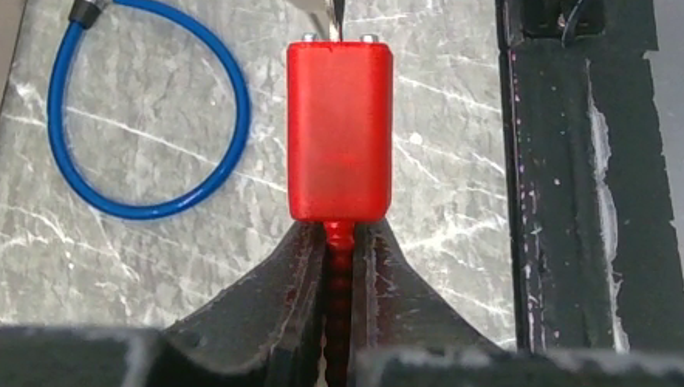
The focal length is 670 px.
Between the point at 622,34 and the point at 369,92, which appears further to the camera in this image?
the point at 622,34

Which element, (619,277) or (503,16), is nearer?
(619,277)

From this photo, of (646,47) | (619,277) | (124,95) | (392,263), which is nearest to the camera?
(392,263)

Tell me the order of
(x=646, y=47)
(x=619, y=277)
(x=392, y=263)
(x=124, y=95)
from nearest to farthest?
(x=392, y=263)
(x=619, y=277)
(x=646, y=47)
(x=124, y=95)

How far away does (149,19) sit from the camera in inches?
24.60

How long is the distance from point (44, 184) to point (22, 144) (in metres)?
0.047

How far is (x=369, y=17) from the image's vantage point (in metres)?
0.593

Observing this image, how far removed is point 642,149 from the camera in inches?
20.61

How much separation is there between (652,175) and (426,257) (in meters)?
0.191

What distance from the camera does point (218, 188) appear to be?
0.572 meters

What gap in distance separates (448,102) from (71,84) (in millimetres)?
343

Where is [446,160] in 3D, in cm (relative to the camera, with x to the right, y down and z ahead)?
(8.7, -2.8, 55.0)

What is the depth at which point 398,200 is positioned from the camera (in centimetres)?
54.6

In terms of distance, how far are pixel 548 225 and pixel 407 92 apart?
0.530ft

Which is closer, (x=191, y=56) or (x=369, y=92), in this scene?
(x=369, y=92)

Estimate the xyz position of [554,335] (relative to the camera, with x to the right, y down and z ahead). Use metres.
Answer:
(0.160, 0.106, 0.501)

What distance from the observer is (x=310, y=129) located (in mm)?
115

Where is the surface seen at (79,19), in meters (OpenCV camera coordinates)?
(-0.240, -0.161, 0.616)

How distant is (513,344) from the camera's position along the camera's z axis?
0.506 metres

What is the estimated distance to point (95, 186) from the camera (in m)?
0.589

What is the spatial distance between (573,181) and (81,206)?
413 millimetres

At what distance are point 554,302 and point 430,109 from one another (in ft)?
0.608

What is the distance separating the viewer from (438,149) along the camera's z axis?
553 mm
